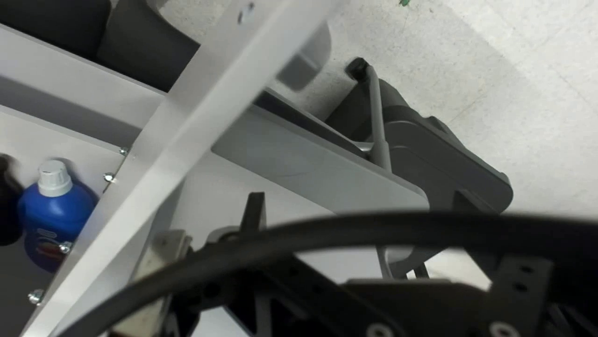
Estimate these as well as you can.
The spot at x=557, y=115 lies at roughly 1058 mm from the camera.
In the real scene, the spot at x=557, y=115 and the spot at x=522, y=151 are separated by 148 mm, point to point.
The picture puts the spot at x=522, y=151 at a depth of 1152 mm.
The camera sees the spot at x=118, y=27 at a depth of 404 mm.
